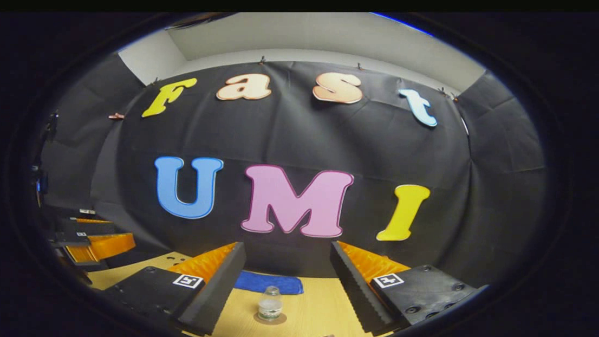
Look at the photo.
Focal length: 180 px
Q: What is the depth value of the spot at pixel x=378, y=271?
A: 8.3 cm.
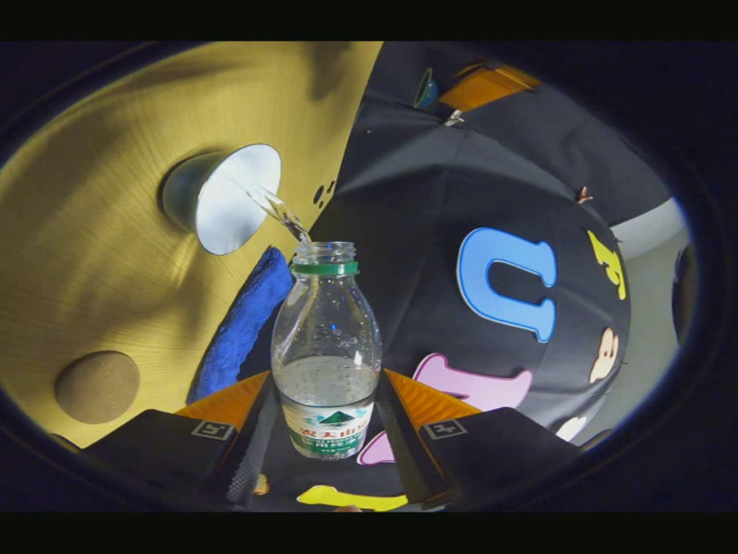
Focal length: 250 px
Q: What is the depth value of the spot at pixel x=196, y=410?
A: 7.4 cm.
